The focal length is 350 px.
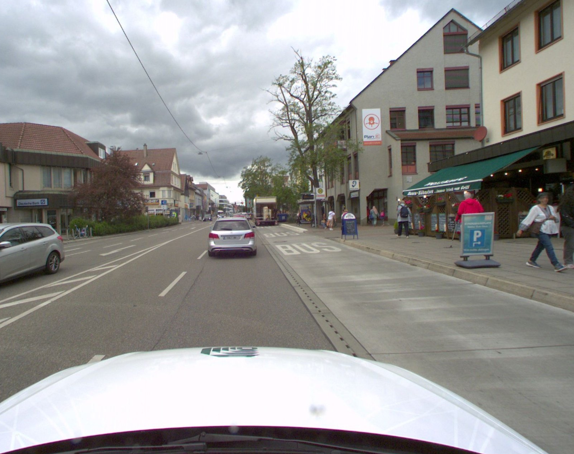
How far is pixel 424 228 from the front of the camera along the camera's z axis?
17.0m

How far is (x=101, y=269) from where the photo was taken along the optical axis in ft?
30.4

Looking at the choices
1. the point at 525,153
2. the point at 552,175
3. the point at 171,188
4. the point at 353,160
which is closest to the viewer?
the point at 525,153

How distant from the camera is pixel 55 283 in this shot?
737 cm

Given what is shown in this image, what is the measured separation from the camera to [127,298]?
6.17 m

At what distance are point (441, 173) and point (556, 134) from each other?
5.49 m

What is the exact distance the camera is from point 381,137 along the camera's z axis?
30381 mm

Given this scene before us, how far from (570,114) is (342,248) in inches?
389

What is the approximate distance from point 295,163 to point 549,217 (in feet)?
76.6

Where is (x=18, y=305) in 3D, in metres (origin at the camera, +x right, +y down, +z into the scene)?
(-4.68, 1.36, 5.32)

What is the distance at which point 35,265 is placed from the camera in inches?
310

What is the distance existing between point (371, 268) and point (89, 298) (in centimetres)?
670

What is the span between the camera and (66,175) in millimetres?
32826

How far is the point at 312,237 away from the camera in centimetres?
2047

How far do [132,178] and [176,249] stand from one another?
2224 cm

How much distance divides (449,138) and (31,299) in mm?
30424

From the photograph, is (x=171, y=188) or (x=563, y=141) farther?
(x=171, y=188)

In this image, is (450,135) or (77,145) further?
(77,145)

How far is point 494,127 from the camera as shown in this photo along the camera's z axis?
749 inches

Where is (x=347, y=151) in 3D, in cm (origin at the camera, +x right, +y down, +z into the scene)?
(525, -696, 3379)

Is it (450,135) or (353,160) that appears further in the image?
(353,160)

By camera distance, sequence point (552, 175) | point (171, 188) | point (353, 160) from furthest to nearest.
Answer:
point (171, 188) > point (353, 160) > point (552, 175)

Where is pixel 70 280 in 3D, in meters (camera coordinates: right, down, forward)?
(-5.24, 1.30, 7.61)
